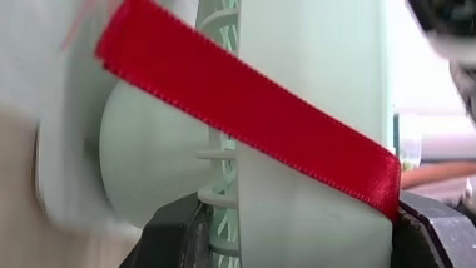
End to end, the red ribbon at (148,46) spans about 5 cm.
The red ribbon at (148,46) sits 6 cm from the camera.
